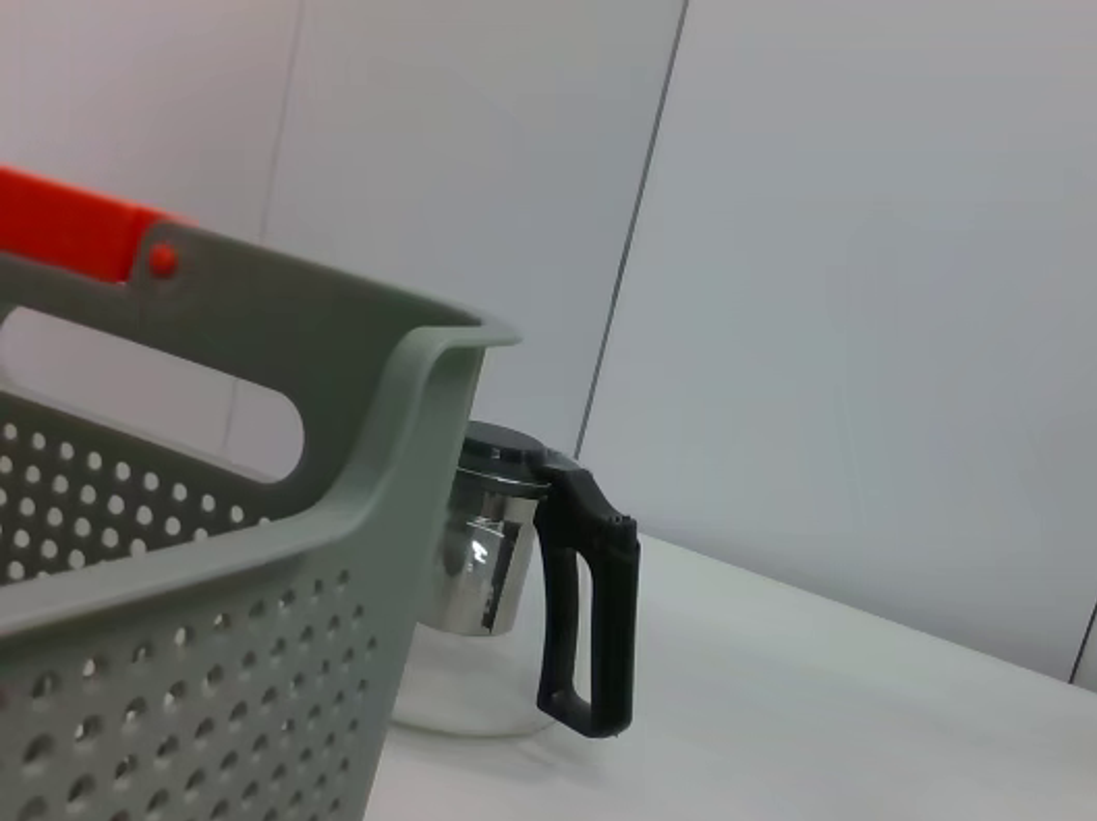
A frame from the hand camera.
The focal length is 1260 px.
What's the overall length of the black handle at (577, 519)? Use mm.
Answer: 107 millimetres
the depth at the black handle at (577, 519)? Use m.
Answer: 0.497 metres
